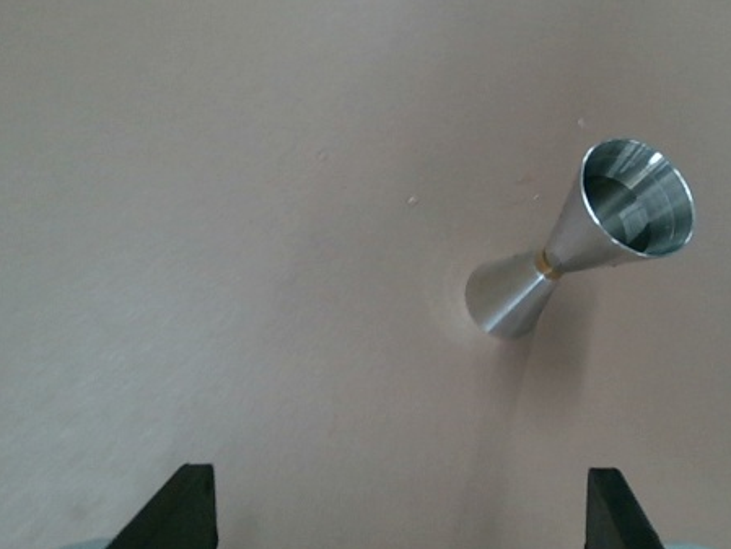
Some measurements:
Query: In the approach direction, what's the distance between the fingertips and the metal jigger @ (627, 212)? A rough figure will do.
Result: 0.09 metres ahead.
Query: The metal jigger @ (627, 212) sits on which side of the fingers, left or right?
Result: That's right.
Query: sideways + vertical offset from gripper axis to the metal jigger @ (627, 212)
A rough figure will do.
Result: It's 0.08 metres to the right and 0.07 metres up.
